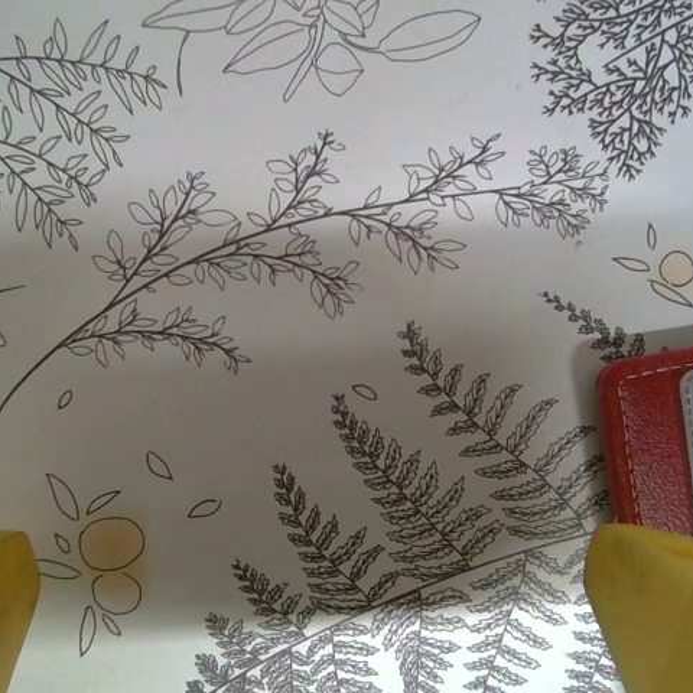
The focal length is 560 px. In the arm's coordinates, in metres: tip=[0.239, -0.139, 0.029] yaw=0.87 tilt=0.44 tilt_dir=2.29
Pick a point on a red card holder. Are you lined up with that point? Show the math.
Red card holder: at (643, 426)
Going straight down, the gripper lands at: (307, 518)
Gap right in the picture ≈ 0.066 m
Gap up in the picture ≈ 0.018 m
Picture right, in the arm's axes = (cos(yaw), sin(yaw)) = (cos(0.87), sin(0.87)) = (0.645, 0.764)
Picture up, in the arm's axes = (-sin(yaw), cos(yaw)) = (-0.764, 0.645)
Move = gap right × picture right + gap up × picture up = 0.066 × (0.645, 0.764) + 0.018 × (-0.764, 0.645) = (0.029, 0.062) m
Goal = tip + move = (0.239, -0.139) + (0.029, 0.062) = (0.268, -0.077) m
Length of the move = √(0.029² + 0.062²) = 0.068 m
Lined up (within 0.02 m)? 0.068 ≥ 0.02, so no
